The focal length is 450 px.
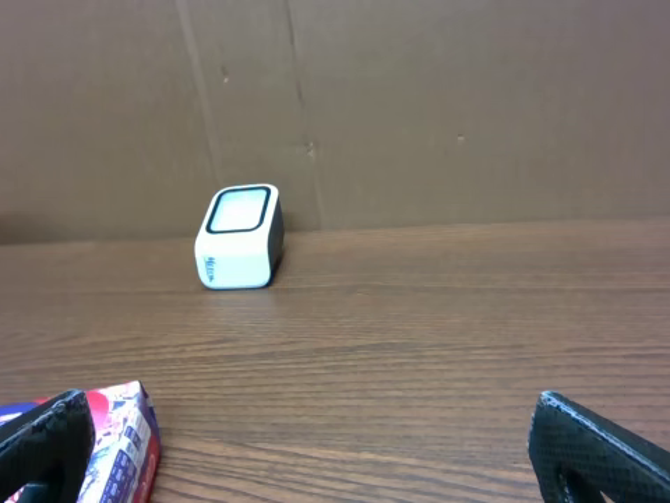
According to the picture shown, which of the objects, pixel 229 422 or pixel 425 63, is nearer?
pixel 229 422

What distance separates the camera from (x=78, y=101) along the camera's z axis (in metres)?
0.644

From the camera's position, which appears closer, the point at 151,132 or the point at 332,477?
the point at 332,477

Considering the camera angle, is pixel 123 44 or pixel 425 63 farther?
pixel 123 44

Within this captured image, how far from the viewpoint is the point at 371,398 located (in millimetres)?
350

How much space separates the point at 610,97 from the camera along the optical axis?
519 millimetres

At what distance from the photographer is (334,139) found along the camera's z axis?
599mm

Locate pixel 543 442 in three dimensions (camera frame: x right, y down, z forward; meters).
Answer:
(0.041, 0.038, 0.092)

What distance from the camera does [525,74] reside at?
52.5cm

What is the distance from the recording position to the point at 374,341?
16.30 inches

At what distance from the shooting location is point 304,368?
0.392 meters

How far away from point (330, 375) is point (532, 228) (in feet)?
1.146

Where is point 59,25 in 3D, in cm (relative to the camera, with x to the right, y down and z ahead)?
(-38.1, -31.2, 59.9)

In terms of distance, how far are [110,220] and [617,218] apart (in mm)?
736

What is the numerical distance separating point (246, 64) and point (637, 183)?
1.639ft

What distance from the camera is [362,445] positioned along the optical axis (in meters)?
0.313

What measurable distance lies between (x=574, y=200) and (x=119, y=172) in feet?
2.116

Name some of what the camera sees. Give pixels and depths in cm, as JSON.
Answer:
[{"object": "brown cardboard wall", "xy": [426, 97], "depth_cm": 55.5}]
